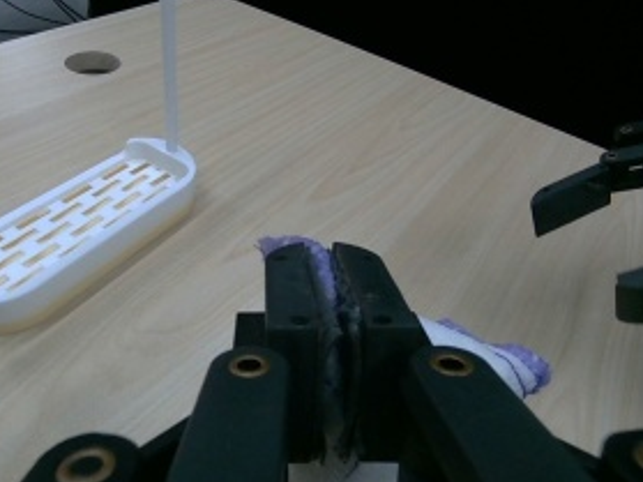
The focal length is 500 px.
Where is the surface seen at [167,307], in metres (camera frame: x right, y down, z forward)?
(-0.084, 0.036, 0.263)

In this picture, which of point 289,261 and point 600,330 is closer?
point 289,261

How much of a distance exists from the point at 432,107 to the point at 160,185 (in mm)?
292

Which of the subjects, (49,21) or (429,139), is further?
(49,21)

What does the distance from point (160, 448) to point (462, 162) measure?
40.2cm

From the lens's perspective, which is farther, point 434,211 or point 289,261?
point 434,211

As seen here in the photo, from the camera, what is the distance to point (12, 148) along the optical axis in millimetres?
335

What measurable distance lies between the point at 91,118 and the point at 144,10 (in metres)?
0.247

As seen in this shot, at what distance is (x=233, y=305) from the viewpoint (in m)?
0.274

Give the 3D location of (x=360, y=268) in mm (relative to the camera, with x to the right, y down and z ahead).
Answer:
(8, 6, 105)

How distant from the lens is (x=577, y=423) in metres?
0.264

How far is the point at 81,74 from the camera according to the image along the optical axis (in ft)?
1.403

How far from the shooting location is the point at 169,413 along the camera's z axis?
0.727 feet

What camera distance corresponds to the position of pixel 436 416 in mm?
63

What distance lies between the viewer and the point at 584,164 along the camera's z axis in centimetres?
46.4

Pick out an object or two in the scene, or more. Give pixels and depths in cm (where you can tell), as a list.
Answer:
- rack (61, 236): 27.0 cm
- cloth (496, 356)

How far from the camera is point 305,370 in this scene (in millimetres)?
80
